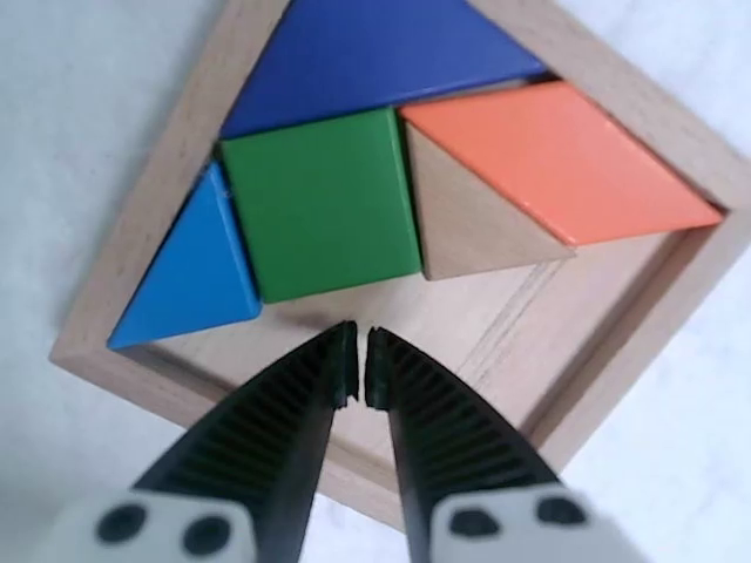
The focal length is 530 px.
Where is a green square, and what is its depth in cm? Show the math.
Pixel: (324, 198)
Edge pixels: (240, 223), (409, 189)
Size in the image = √((409 - 240)² + (223 - 189)²) = 172 px
Real size ≈ 3.7 cm
Depth = focal length × real size / size in the image = 530 × 3.7 / 172 = 11.4 cm
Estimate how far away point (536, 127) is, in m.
0.113
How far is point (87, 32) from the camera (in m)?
0.109
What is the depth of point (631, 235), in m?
0.121
